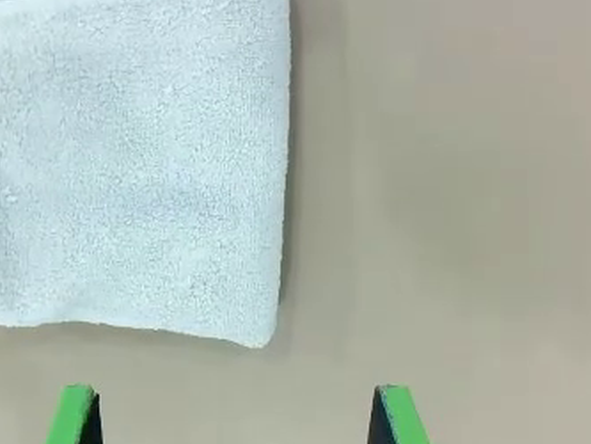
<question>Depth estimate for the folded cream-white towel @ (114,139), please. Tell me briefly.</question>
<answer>The camera sees the folded cream-white towel @ (114,139) at a depth of 12.2 in.</answer>
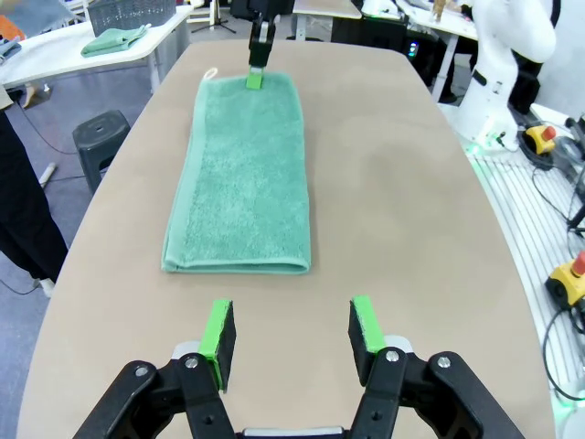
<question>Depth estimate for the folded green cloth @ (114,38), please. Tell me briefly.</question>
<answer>The camera sees the folded green cloth @ (114,38) at a depth of 29.9 in.</answer>
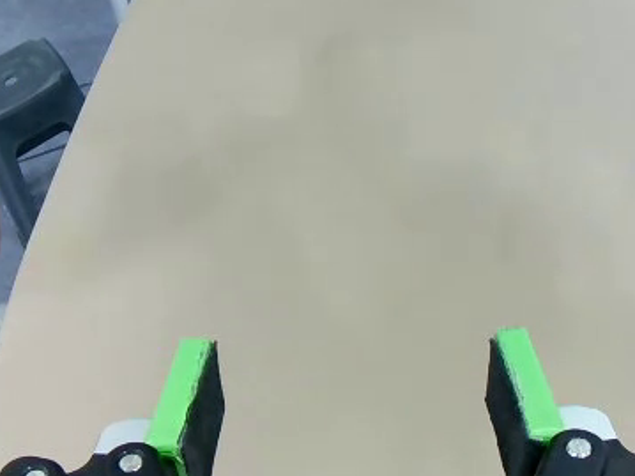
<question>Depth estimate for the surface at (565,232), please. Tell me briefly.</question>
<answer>The camera sees the surface at (565,232) at a depth of 16.3 in.</answer>
